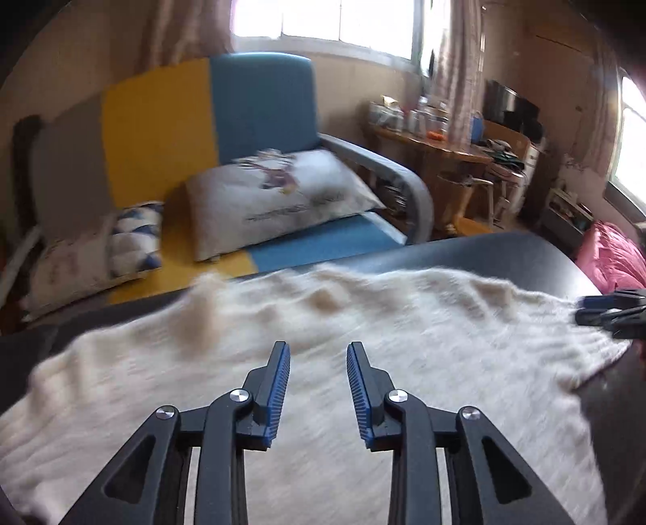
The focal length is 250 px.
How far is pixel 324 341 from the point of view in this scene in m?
0.177

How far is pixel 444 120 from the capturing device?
36.92 inches

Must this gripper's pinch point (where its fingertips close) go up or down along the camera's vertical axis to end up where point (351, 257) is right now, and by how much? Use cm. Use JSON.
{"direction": "up", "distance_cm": 6.3}

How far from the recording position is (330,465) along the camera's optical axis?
0.113 m

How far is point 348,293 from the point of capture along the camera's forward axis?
209mm

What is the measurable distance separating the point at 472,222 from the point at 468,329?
1148mm

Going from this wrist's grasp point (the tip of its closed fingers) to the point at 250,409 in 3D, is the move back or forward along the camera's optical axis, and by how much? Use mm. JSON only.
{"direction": "back", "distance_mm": 58}

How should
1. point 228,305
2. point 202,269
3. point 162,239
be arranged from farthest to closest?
point 162,239
point 202,269
point 228,305

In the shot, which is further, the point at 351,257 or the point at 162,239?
the point at 162,239

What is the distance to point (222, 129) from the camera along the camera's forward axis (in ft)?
2.104

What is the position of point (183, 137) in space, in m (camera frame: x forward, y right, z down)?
(0.596, -0.417, -0.452)

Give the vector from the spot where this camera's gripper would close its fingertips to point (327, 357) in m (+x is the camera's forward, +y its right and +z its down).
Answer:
(0.037, 0.007, 0.017)

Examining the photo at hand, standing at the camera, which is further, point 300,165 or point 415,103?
point 415,103

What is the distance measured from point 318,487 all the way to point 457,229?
3.835ft

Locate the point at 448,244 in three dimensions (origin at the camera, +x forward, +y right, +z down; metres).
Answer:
(0.317, 0.186, -0.054)

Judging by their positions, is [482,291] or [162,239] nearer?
[482,291]

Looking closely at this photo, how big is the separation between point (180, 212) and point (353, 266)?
27.72 inches

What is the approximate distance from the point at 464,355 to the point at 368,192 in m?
0.640

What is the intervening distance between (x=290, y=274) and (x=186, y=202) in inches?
26.88

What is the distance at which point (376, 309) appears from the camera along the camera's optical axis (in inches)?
7.91

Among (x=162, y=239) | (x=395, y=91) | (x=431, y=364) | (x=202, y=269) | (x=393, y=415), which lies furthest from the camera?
(x=395, y=91)

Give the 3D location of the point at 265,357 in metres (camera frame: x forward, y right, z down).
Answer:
(0.165, -0.036, 0.052)

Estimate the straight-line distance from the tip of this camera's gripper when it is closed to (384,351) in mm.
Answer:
66

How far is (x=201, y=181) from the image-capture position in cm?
62.1

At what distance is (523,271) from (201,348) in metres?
0.418

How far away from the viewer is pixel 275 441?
0.123 metres

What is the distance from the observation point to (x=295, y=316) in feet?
0.619
